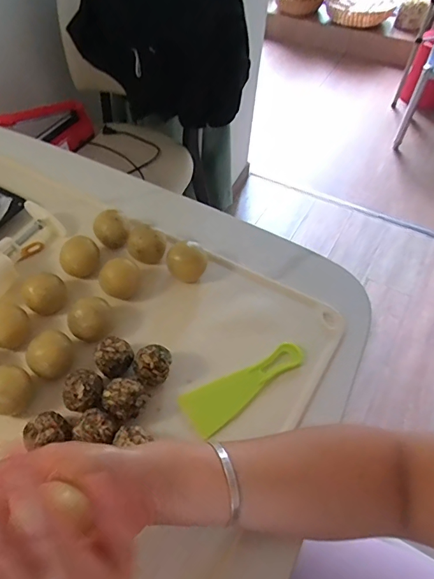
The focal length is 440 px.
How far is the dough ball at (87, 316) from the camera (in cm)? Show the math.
Opposite edges: (89, 296), (89, 343)
True span ≈ 5.2 cm
Span in pixels = 343 - 296 = 47 px
Distance = focal length * true span / span in pixels = 440 * 5.2 / 47 = 48.7 cm
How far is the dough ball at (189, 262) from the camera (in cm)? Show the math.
Opposite edges: (186, 241), (186, 283)
True span ≈ 5.2 cm
Span in pixels = 283 - 241 = 42 px
Distance = focal length * true span / span in pixels = 440 * 5.2 / 42 = 54.5 cm
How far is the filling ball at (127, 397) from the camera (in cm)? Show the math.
Opposite edges: (106, 386), (143, 409)
True span ≈ 4.2 cm
Span in pixels = sqrt((143 - 106)^2 + (409 - 386)^2) = 44 px
Distance = focal length * true span / span in pixels = 440 * 4.2 / 44 = 42.0 cm
